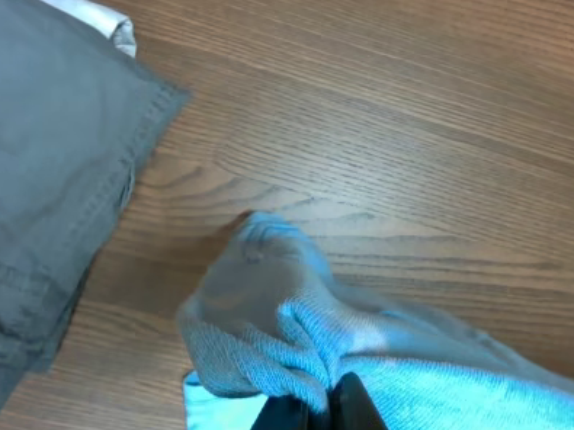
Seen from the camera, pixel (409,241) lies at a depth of 40.2 cm.
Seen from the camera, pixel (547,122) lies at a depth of 41.7 cm.
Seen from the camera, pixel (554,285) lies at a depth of 41.8 cm.
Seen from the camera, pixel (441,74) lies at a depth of 40.5 cm.
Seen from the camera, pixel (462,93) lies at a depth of 40.7 cm.
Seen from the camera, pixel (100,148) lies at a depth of 31.2 cm.
